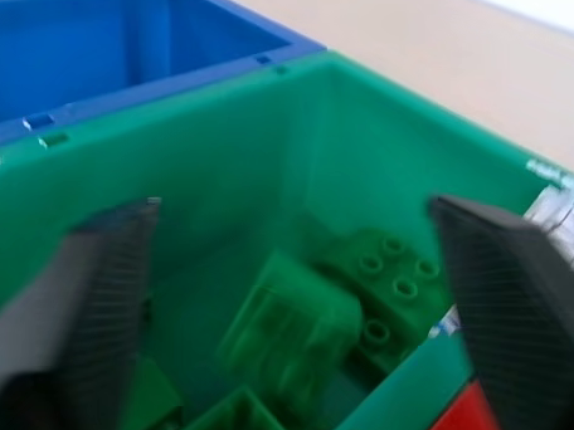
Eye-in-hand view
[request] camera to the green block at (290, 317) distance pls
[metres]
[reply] 0.165 metres
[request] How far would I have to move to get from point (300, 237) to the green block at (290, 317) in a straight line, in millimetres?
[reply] 65 millimetres
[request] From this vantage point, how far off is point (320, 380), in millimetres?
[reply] 164 millimetres
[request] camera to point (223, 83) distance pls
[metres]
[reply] 0.173 metres
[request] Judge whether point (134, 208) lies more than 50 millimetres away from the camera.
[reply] yes
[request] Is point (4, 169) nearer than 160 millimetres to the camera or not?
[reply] yes
